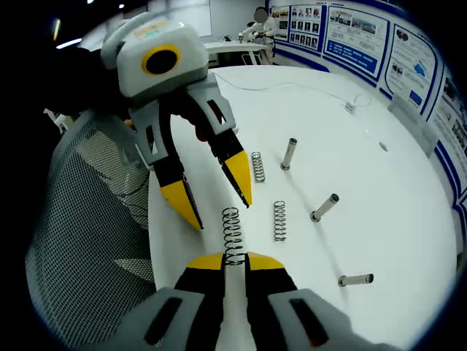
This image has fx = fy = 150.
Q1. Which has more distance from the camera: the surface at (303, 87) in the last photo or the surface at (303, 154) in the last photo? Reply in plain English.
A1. Comparing the surface at (303, 154) in the last photo with the surface at (303, 87) in the last photo, the object at greater depth is the surface at (303, 87) in the last photo.

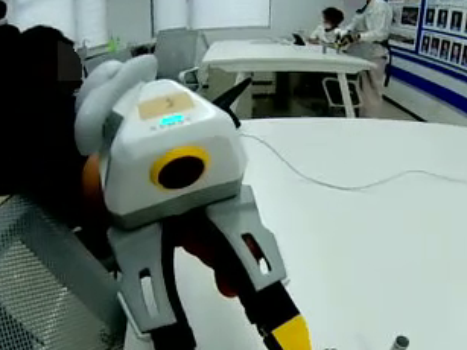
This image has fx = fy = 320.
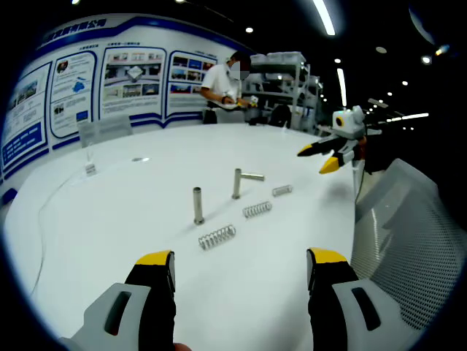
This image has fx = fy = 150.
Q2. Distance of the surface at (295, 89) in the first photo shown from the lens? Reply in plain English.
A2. Relative to the camera, the surface at (295, 89) in the first photo shown sits at a depth of 17.4in.

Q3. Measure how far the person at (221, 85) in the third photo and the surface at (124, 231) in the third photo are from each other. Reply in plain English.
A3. From the person at (221, 85) in the third photo to the surface at (124, 231) in the third photo it is 62.4in.

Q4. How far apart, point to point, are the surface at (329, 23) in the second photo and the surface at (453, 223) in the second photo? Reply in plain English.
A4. The segment joining the surface at (329, 23) in the second photo and the surface at (453, 223) in the second photo has a length of 131.9in.

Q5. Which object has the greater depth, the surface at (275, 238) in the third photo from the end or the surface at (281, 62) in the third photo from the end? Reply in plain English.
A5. Depth comparison of the surface at (275, 238) in the third photo from the end and the surface at (281, 62) in the third photo from the end: the farther is the surface at (281, 62) in the third photo from the end.

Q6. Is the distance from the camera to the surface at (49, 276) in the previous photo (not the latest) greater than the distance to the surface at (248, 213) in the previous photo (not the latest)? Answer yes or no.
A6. Yes.

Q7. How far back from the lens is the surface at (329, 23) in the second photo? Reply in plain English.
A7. The z-distance from the camera to the surface at (329, 23) in the second photo is 124.5in.

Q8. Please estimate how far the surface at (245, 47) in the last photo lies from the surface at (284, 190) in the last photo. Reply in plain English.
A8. Measured point to point, the surface at (245, 47) in the last photo and the surface at (284, 190) in the last photo are 141.3in apart.

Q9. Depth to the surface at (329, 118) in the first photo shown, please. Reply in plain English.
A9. The distance between the lens and the surface at (329, 118) in the first photo shown is 13.5in.

